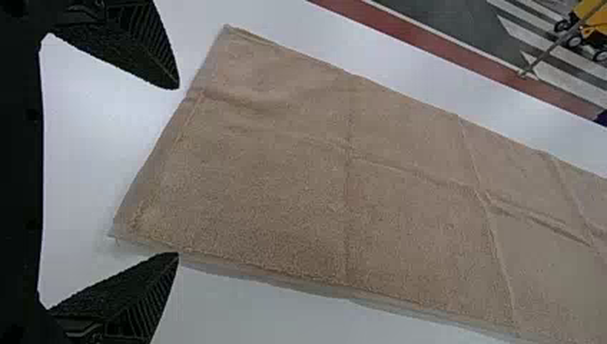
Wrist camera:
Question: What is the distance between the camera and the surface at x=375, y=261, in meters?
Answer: 0.294 m from the camera.

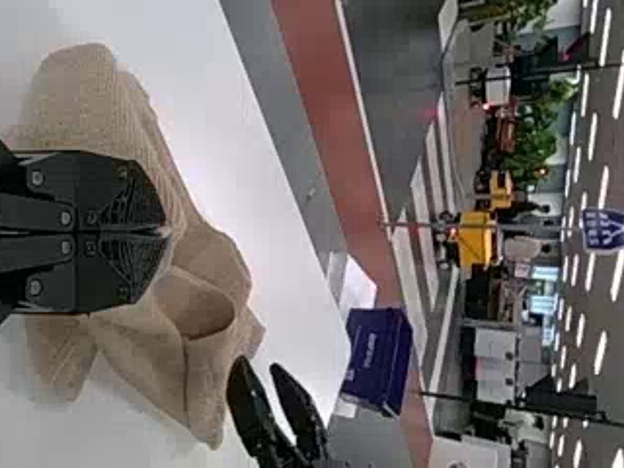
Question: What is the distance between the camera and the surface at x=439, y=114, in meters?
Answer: 5.942 m from the camera.

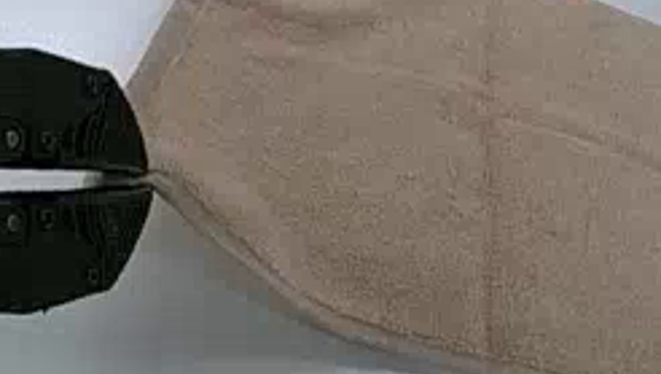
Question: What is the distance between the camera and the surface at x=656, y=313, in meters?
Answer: 0.304 m from the camera.

